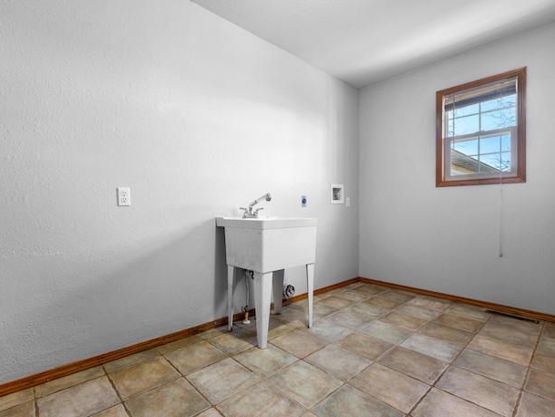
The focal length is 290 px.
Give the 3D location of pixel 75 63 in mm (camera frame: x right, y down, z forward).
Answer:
(-1123, -804, 1587)

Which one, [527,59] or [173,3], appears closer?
[173,3]

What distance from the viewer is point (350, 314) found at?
8.11ft

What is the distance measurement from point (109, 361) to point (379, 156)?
317 centimetres

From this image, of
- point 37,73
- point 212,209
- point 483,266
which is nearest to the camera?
point 37,73

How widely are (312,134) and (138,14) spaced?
5.82ft

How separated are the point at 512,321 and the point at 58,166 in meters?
3.35

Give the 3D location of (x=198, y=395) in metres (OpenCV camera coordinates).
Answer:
(-0.38, 0.90, 1.38)

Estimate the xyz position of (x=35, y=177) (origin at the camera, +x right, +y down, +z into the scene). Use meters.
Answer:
(-1.25, -0.16, 1.48)

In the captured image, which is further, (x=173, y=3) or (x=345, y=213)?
(x=345, y=213)

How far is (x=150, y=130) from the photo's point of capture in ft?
6.13

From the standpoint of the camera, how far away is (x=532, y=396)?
4.55 feet

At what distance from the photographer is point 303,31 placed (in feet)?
7.88

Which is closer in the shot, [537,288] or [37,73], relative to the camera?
[37,73]

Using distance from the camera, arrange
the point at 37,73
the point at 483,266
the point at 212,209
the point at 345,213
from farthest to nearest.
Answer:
the point at 345,213, the point at 483,266, the point at 212,209, the point at 37,73

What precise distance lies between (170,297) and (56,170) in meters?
1.03

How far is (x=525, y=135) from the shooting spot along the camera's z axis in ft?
8.01

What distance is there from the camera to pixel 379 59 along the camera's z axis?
2887 millimetres

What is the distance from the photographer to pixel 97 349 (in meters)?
1.66

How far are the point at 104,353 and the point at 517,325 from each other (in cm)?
293

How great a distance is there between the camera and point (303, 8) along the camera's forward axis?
2.12 metres

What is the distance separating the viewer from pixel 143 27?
6.01 feet

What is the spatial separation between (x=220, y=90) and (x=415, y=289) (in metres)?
2.77
